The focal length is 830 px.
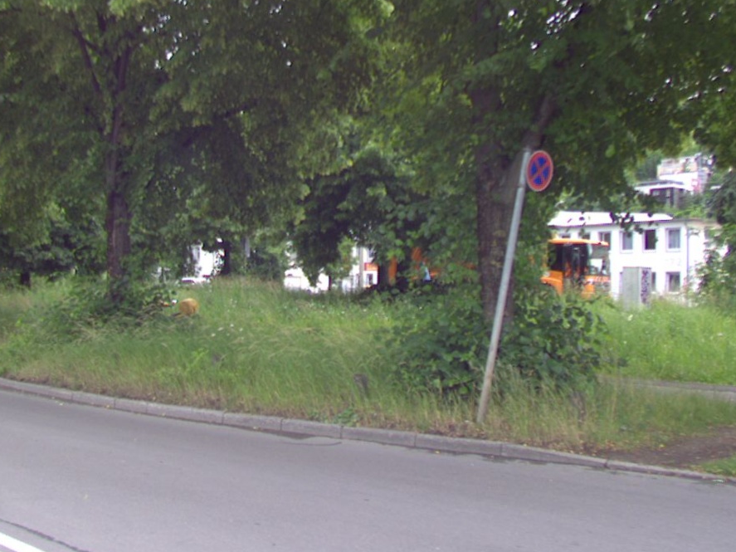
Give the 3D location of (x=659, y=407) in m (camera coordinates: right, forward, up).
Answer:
(2.96, 9.15, -1.32)

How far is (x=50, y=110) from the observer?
14473 mm

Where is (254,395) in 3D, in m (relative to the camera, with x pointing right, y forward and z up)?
(-1.46, 10.44, -1.48)

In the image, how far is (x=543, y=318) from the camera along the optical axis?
1088 centimetres

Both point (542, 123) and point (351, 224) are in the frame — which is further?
point (351, 224)

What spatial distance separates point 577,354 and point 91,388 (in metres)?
6.99

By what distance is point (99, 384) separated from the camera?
12.1 metres

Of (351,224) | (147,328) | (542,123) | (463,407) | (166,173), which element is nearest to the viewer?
(463,407)

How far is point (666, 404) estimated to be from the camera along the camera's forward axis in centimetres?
1027

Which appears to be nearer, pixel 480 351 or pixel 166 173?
pixel 480 351

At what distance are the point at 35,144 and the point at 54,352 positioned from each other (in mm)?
4588

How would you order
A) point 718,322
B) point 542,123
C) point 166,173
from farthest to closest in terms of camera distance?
point 718,322, point 166,173, point 542,123

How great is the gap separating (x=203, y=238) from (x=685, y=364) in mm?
25047

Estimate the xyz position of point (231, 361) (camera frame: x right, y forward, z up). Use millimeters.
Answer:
(-1887, 11264, -1145)

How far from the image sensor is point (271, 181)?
710 inches

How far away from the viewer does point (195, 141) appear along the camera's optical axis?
15745 millimetres

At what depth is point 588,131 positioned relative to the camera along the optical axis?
10852mm

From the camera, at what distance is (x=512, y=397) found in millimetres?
9647

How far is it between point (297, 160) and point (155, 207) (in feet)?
11.1

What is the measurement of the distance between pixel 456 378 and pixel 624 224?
380cm

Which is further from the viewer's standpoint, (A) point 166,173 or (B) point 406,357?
(A) point 166,173

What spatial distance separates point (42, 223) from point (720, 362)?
19107 mm

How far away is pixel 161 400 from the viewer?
11222mm
